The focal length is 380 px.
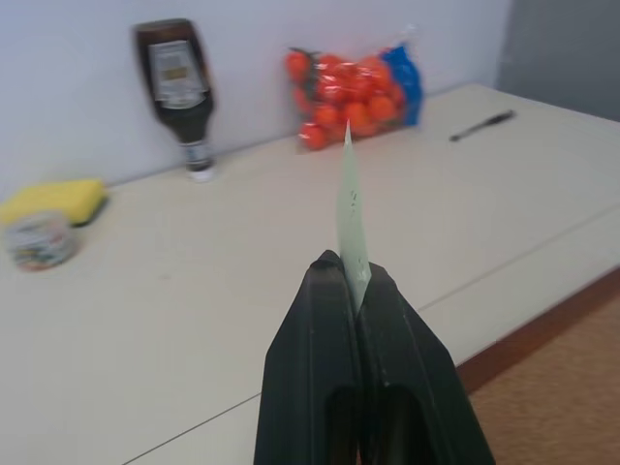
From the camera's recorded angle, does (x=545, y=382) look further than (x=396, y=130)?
No

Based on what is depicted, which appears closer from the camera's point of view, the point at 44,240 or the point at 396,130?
the point at 44,240

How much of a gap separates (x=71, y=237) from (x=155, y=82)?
0.201 metres

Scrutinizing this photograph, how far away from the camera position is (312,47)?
23.17 inches

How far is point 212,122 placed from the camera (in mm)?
572

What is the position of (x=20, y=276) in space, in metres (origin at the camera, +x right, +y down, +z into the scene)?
(-0.291, 0.041, 0.378)

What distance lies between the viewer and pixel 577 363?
0.248m

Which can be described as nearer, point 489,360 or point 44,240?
point 489,360

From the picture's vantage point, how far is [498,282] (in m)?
0.330

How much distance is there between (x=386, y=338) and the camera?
0.065 metres

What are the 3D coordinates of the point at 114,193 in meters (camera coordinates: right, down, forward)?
(-0.264, -0.057, 0.508)

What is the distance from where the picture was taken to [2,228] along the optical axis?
0.449m

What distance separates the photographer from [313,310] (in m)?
0.070

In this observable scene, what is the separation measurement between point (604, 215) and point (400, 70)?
13.83 inches

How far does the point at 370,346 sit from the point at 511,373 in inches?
8.97

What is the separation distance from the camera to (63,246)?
398 millimetres

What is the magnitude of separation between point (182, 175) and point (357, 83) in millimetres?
289

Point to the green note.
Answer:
(350, 208)
